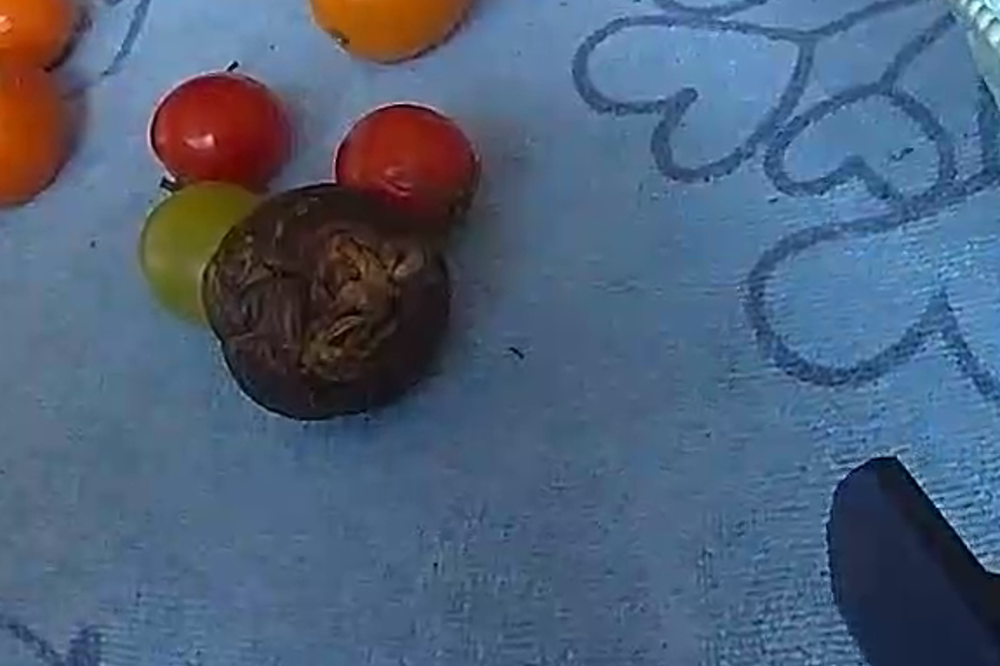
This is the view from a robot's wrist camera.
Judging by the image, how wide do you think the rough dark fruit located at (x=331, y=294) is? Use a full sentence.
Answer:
A grasp on the rough dark fruit located at (x=331, y=294) requires a jaw opening of about 1.6 inches.
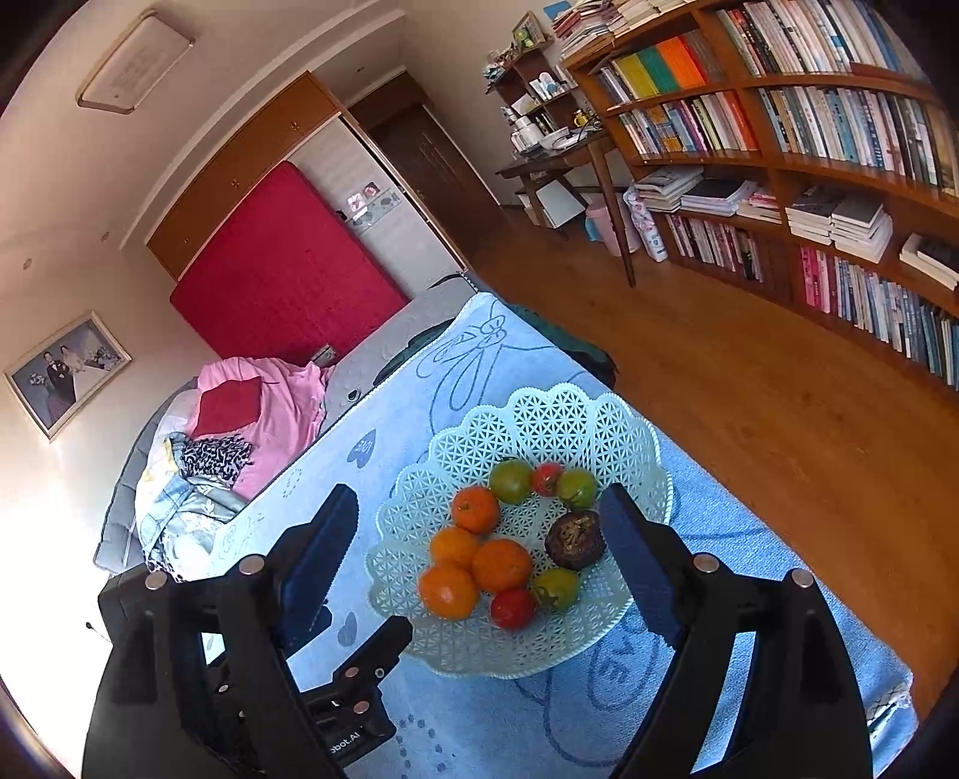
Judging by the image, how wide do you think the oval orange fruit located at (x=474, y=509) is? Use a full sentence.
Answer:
A grasp on the oval orange fruit located at (x=474, y=509) requires a jaw opening of about 1.5 inches.
